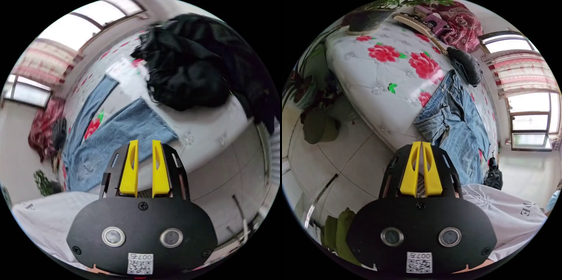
### Which is nearest the camera out of the jeans located at (137,122) and the spot at pixel (210,142)?
the spot at pixel (210,142)

### The spot at pixel (98,103) and the spot at pixel (185,107): which of them is farther from the lens?
the spot at pixel (98,103)

### Estimate the true distance between the spot at pixel (98,103) and the jeans located at (137,122). Roughly is fine.
372 mm

### How far does the camera sit from the spot at pixel (81,94)? Roughly is fine.
729 mm

### Depth check: is the spot at pixel (143,110) in front of the spot at pixel (210,112) from the camera's point of view? Yes or no?
no

